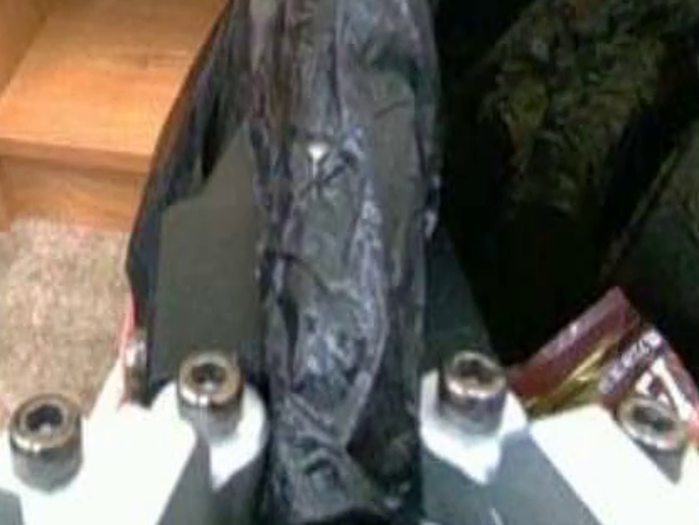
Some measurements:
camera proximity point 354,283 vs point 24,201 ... point 354,283
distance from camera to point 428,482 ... 10 cm
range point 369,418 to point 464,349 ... 2 cm
